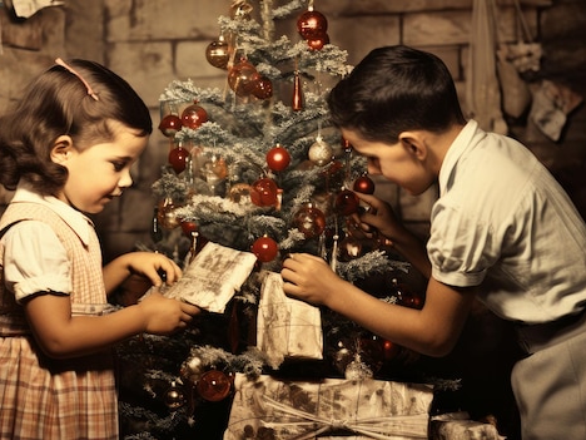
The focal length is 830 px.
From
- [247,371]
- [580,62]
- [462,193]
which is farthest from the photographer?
[580,62]

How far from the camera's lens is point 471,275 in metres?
1.97

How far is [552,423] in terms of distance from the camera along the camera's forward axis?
2.01m

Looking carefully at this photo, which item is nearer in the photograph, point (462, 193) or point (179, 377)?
point (462, 193)

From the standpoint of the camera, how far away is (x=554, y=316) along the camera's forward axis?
6.59ft

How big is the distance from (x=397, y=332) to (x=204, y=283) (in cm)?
53

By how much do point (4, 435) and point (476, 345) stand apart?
1974mm

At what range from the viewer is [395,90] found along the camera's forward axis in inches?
82.9

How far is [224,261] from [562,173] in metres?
1.71

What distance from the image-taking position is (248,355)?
2.38 m

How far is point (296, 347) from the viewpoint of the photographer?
7.25ft

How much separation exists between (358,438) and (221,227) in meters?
0.76

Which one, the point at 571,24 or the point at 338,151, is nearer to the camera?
the point at 338,151

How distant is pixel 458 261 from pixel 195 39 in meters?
1.90

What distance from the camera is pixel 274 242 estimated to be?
234cm

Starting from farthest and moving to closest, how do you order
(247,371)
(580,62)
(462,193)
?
1. (580,62)
2. (247,371)
3. (462,193)

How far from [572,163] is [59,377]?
2217 millimetres

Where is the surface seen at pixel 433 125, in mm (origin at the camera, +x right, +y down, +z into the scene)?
(360, -240, 2124)

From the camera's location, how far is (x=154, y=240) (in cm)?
272

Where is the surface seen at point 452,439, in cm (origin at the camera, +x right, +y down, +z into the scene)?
(44, 60, 228)

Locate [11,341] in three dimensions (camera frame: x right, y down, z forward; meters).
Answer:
(-0.71, 0.31, 2.11)

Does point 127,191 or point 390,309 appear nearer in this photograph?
point 390,309

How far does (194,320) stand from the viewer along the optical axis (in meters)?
2.60
